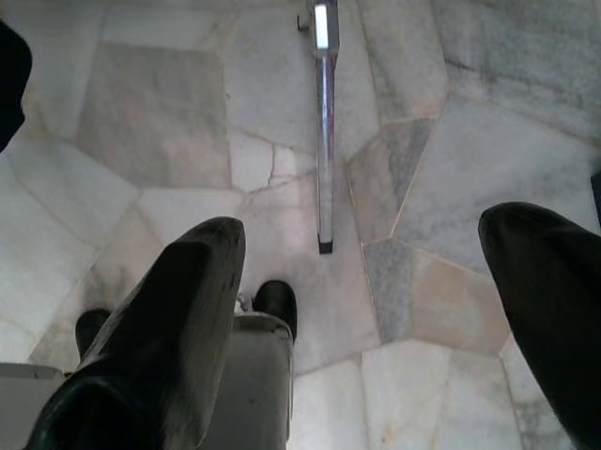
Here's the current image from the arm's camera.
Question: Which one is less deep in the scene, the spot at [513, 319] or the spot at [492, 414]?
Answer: the spot at [513, 319]

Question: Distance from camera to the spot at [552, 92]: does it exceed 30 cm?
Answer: yes

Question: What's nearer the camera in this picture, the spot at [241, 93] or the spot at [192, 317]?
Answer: the spot at [192, 317]

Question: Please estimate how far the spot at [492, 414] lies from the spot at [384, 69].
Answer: 60.0 cm

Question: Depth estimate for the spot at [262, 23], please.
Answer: 62.3 cm

